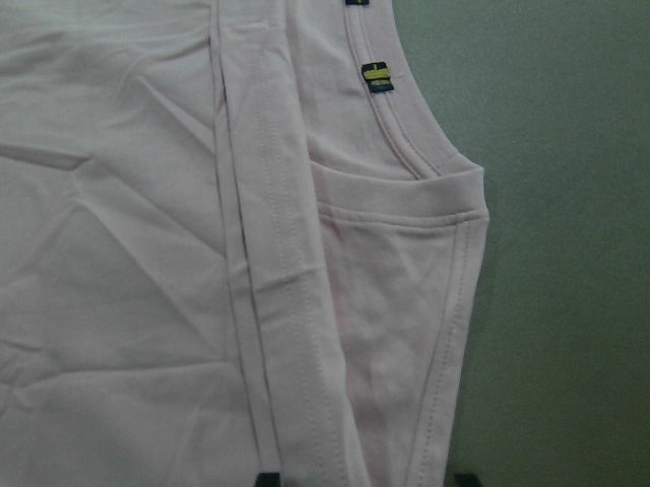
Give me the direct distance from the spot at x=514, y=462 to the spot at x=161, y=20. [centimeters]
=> 24.1 centimeters.
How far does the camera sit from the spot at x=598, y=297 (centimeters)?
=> 17.9 centimeters.
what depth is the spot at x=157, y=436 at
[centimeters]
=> 15.9 centimeters.
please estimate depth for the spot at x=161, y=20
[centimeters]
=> 22.8 centimeters.
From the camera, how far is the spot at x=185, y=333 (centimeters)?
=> 17.2 centimeters.
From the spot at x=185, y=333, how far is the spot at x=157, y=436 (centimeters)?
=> 3.6 centimeters.
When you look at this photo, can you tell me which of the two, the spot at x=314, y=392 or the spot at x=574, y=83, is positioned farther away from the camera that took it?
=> The spot at x=574, y=83.
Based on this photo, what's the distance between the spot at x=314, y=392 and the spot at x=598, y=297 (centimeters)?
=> 11.4 centimeters.
